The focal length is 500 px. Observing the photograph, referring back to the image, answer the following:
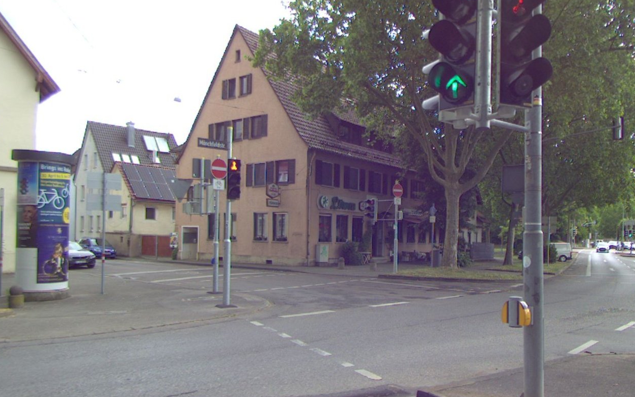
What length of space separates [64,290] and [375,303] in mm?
9520

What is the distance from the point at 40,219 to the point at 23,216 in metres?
0.46

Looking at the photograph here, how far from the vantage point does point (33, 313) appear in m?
10.5

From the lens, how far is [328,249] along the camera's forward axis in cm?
2979

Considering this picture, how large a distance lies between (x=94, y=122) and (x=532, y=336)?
49515 millimetres

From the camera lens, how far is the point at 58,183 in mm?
15217

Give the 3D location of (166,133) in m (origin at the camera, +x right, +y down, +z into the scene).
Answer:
(-15.79, -6.46, 54.09)

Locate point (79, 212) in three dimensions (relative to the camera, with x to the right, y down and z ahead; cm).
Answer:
(-2357, 143, 5104)

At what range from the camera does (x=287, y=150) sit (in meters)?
29.2

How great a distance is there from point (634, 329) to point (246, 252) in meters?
24.3

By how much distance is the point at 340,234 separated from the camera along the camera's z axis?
30.7 meters

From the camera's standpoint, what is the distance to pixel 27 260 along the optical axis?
14600 millimetres

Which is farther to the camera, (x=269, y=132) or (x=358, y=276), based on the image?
(x=269, y=132)

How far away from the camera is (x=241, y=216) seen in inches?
1237

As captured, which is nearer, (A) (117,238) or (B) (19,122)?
(B) (19,122)

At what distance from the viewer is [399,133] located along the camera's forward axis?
3063 cm

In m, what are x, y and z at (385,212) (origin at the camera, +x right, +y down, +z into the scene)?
(4.71, 0.94, 34.58)

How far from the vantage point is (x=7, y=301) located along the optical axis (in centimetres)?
1311

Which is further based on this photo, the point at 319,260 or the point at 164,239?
the point at 164,239

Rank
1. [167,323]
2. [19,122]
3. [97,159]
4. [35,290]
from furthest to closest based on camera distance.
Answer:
[97,159]
[19,122]
[35,290]
[167,323]

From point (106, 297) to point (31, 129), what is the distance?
43.0 ft

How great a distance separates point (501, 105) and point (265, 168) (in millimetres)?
26807

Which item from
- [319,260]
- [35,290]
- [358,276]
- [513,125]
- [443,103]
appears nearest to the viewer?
[443,103]
